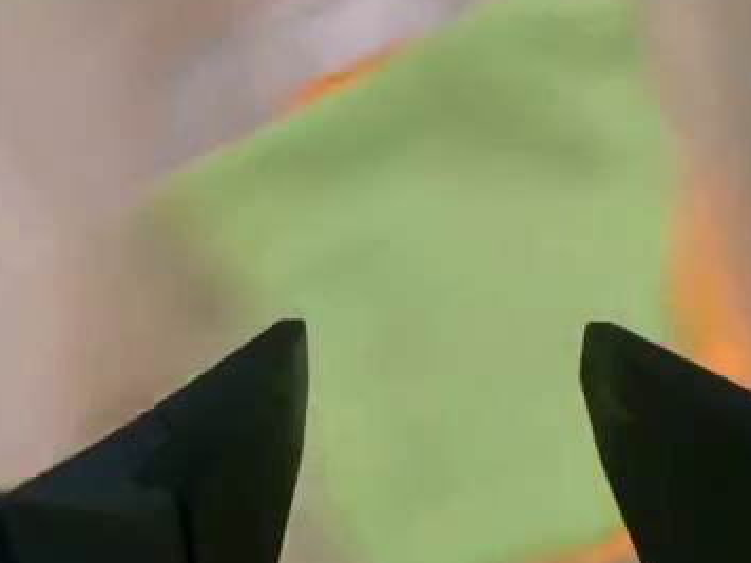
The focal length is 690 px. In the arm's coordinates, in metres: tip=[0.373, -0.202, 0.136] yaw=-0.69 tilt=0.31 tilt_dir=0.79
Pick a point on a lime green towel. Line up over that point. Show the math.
Lime green towel: pixel (435, 216)
Going straight down, the gripper lands at: (409, 279)
Offset right in the image ≈ 0.009 m
Offset up in the image ≈ 0.023 m
Image right, in the arm's axes = (cos(yaw), sin(yaw)) = (cos(-0.69), sin(-0.69)) = (0.771, -0.637)
Image up, in the arm's axes = (-sin(yaw), cos(yaw)) = (0.637, 0.771)
Move = offset right × image right + offset up × image up = 0.009 × (0.771, -0.637) + 0.023 × (0.637, 0.771) = (0.022, 0.012) m
Goal = tip + move = (0.373, -0.202) + (0.022, 0.012) = (0.395, -0.190) m
Distance to move = √(0.022² + 0.012²) = 0.025 m
Already lined up (within 0.02 m)? 0.025 ≥ 0.02, so no
